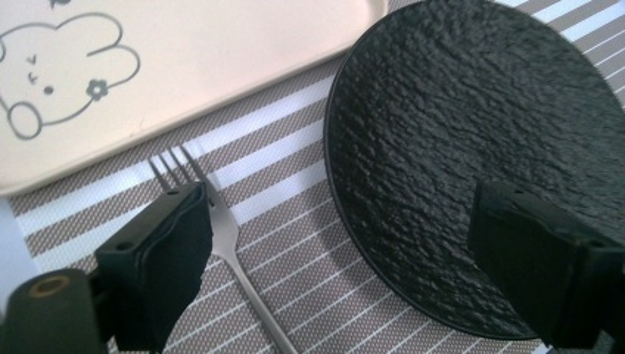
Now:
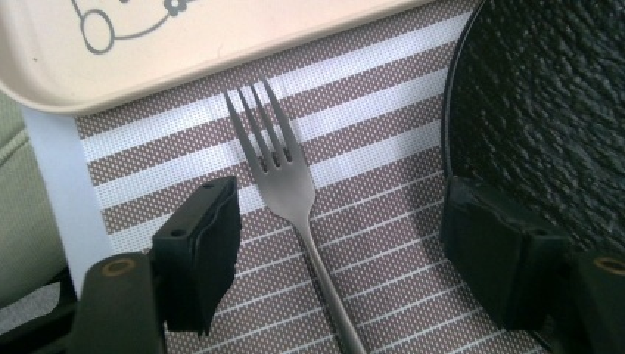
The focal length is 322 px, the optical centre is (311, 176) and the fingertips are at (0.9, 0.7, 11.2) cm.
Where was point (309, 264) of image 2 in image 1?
[241, 289]
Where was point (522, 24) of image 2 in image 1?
[373, 80]
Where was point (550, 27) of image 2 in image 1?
[393, 80]
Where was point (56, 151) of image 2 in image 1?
out of view
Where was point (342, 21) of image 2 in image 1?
[242, 90]
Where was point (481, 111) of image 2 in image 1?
[354, 146]
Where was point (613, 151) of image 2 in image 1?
[453, 161]
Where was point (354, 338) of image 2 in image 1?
[287, 344]
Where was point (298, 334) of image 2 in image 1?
[239, 351]
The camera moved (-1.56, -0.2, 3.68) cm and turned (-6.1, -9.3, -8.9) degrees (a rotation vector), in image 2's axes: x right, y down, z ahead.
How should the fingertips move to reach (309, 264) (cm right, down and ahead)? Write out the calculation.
Match in image 1: (241, 289)
Lens distortion: small
Corrected for the turn = (241, 289) rotated by (6.1, 9.3, 8.9) degrees = (282, 242)
Disparity in x = 282 − 309 = -27 px
Pixels from centre = 282 − 311 = -29 px
Depth = (focal length × move right − pixels from centre × move ahead) ÷ disparity = (322 × (-1.56) − (-29) × 3.68) ÷ (-27) = (-502.32 − (-106.72)) ÷ (-27) = -395.6 ÷ (-27) = 14.7 cm
Right of the camera = (x − centre x) × depth ÷ focal length = (309 − 311) × 14.7 ÷ 322 = -0.1 cm
Down from the camera = (y − centre y) × depth ÷ focal length = (264 − 176) × 14.7 ÷ 322 = 4.0 cm
From the fingertips = (right, down, depth) − fingertips = (-0.1, 4.0, 14.7) − (0.9, 0.7, 11.2) = (-1.0, 3.3, 3.5) cm
Would closing now pinch that exact spot? no
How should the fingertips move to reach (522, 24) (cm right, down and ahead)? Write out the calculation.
Match in image 1: (373, 80)
Lens distortion: small
Corrected for the turn = (373, 80) rotated by (6.1, 9.3, 8.9) degrees = (451, 52)
Disparity in x = 451 − 522 = -71 px
Pixels from centre = 451 − 311 = 140 px
Depth = (focal length × move right − pixels from centre × move ahead) ÷ disparity = (322 × (-1.56) − 140 × 3.68) ÷ (-71) = (-502.32 − 515.2) ÷ (-71) = -1017.52 ÷ (-71) = 14.3 cm
Right of the camera = (x − centre x) × depth ÷ focal length = (522 − 311) × 14.3 ÷ 322 = 9.4 cm
Down from the camera = (y − centre y) × depth ÷ focal length = (24 − 176) × 14.3 ÷ 322 = -6.8 cm
From the fingertips = (right, down, depth) − fingertips = (9.4, -6.8, 14.3) − (0.9, 0.7, 11.2) = (8.5, -7.5, 3.1) cm
Would closing now pinch that exact spot? no
